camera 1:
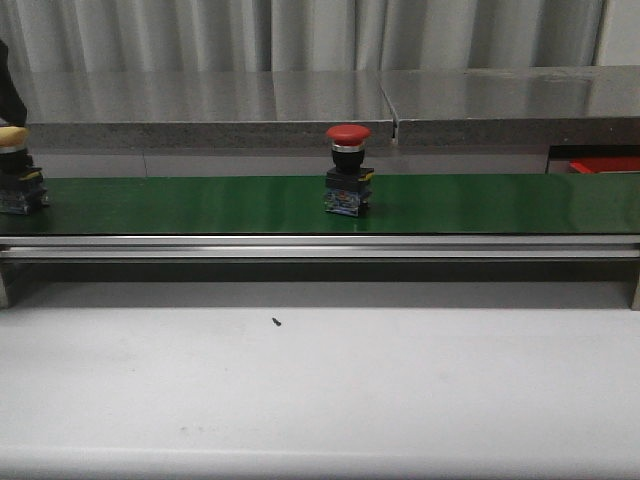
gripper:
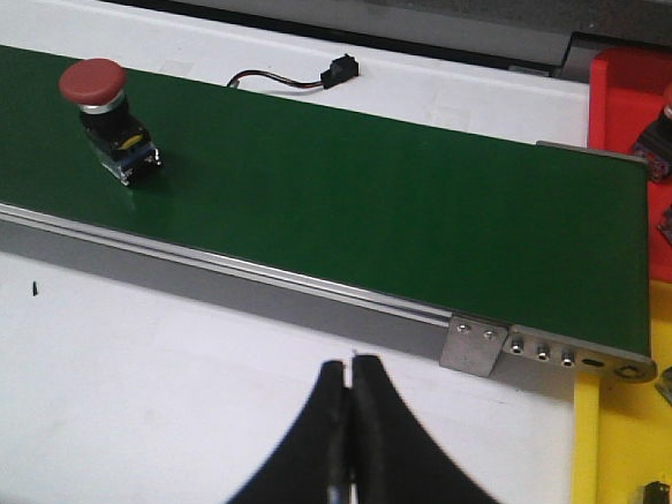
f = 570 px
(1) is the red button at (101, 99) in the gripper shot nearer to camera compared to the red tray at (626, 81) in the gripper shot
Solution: Yep
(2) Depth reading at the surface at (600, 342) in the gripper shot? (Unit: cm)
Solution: 31.6
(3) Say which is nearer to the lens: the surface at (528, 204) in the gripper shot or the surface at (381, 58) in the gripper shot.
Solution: surface at (528, 204) in the gripper shot
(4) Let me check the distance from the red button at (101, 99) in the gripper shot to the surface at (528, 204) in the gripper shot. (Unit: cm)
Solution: 27.3
